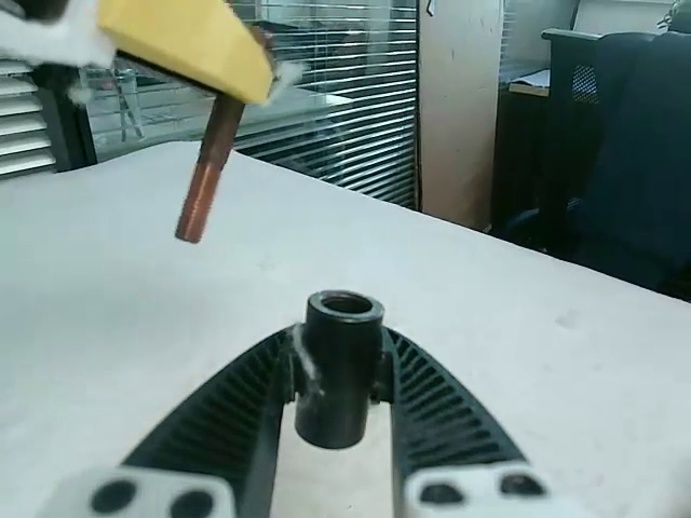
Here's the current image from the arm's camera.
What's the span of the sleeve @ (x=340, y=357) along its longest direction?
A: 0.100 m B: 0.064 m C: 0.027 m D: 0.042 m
D
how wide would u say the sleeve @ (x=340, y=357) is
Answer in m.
0.020 m
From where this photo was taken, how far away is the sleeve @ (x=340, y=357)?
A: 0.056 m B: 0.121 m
B
